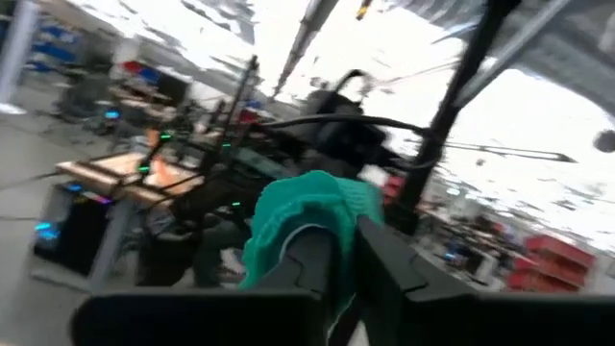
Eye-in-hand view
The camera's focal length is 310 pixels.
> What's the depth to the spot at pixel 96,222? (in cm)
I'd estimate 194.0cm.
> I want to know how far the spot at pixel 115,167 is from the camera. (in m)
The depth is 1.925m.
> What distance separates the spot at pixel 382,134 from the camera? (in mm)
Maybe 277mm.
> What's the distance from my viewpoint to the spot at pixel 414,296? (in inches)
The spot at pixel 414,296 sits about 2.2in away.
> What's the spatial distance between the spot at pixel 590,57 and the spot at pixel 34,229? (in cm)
Around 417.6cm, point to point.
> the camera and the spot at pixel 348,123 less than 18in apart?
yes
